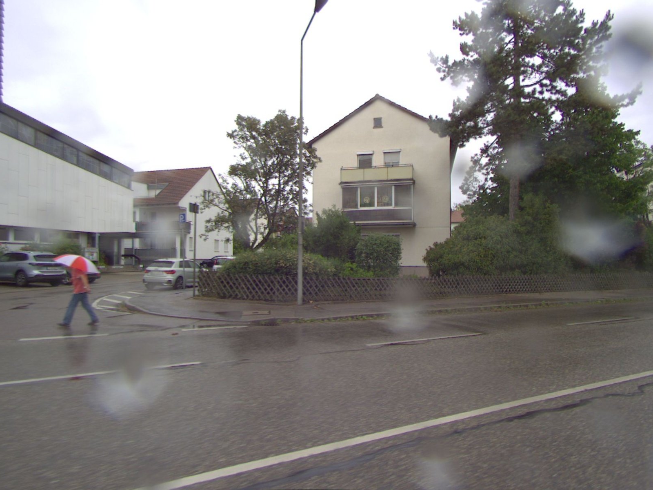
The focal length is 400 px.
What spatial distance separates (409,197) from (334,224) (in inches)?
322

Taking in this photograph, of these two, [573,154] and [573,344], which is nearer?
[573,344]

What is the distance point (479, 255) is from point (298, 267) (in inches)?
325

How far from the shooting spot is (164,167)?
4894 cm

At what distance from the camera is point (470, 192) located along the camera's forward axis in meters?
22.2

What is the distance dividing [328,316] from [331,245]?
958cm

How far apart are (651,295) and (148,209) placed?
43.5m

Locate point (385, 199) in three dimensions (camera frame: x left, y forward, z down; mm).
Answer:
(-3956, 27052, -2885)

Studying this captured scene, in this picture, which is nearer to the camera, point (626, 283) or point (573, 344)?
point (573, 344)

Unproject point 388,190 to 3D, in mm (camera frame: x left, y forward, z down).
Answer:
(-4045, 26334, -3387)

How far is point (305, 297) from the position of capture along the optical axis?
1312 cm

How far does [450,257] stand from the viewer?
1712 cm

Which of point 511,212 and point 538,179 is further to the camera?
point 538,179

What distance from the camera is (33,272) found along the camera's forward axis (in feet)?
59.4

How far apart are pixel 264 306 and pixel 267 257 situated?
197 cm

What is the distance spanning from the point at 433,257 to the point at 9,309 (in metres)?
15.4

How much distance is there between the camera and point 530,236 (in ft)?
59.5

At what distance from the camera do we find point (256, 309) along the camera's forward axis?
36.8 ft

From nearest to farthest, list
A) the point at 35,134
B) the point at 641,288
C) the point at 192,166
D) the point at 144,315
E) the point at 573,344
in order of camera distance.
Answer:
the point at 573,344 → the point at 144,315 → the point at 641,288 → the point at 35,134 → the point at 192,166

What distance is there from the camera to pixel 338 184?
27.7m

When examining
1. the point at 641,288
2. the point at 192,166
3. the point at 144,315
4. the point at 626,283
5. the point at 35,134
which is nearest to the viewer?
the point at 144,315

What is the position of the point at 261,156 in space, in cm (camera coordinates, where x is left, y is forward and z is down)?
(231, 1427, -302)

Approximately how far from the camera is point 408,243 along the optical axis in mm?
26446
